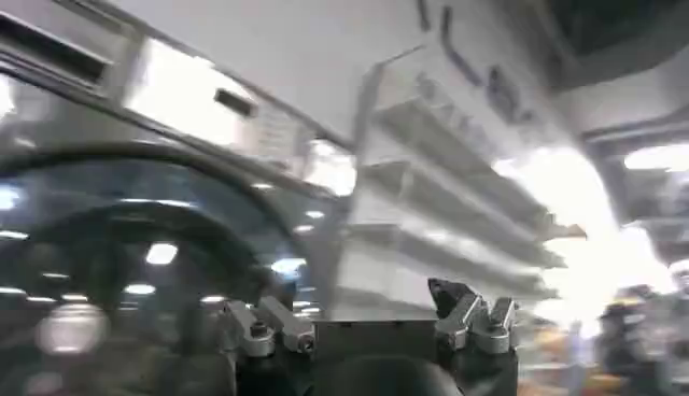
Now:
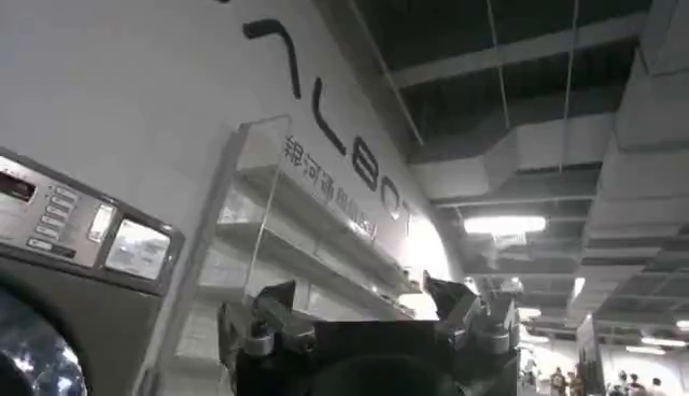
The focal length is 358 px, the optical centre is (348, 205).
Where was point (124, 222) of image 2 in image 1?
[319, 141]
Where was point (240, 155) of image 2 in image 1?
[378, 95]
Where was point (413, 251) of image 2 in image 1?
[562, 193]
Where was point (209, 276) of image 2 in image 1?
[363, 214]
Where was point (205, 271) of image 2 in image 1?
[359, 211]
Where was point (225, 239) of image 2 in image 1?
[372, 180]
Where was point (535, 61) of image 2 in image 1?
out of view
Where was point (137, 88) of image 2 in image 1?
[283, 43]
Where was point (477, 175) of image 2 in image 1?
[648, 96]
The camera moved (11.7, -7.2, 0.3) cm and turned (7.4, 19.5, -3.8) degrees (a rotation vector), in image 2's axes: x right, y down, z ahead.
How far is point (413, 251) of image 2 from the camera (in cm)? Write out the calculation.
In image 1: (562, 193)
Lens distortion: small
With the camera's turn undone = (562, 193) rotated by (-7.4, -19.5, 3.8) degrees = (420, 247)
Parallax in x = 420 − 413 = 7 px, too small to triangulate
Depth ≈ 505.3 cm
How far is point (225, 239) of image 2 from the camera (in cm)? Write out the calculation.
In image 1: (372, 180)
Lens distortion: small
With the camera's turn undone = (372, 180) rotated by (-7.4, -19.5, 3.8) degrees = (248, 224)
Parallax in x = 248 − 225 = 23 px
Pixels from centre = 248 − 348 = -100 px
Depth = (focal length × move right − pixels from centre × move ahead) ÷ parallax = (358 × 11.7 − (-100) × 0.3) ÷ 23 = (4188.6 − (-30)) ÷ 23 = 4218.6 ÷ 23 = 183.4 cm
